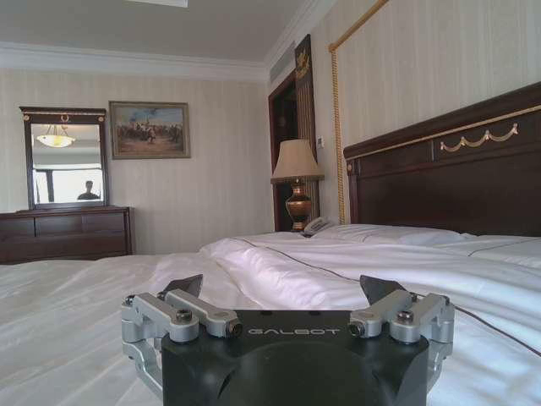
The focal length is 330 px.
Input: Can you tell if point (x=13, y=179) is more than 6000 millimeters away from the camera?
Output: Nope.
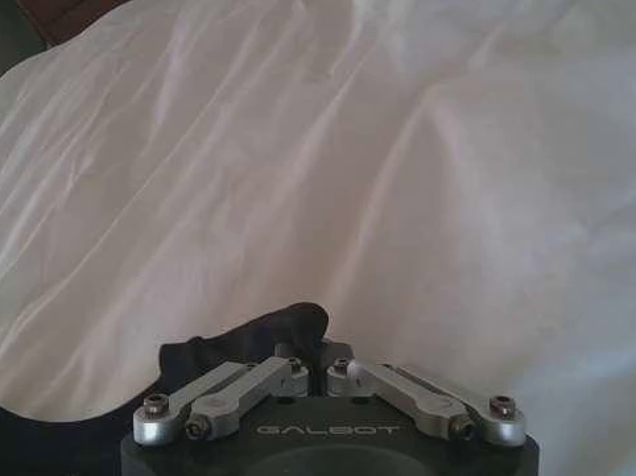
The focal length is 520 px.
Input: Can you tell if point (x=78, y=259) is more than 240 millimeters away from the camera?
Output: Yep.
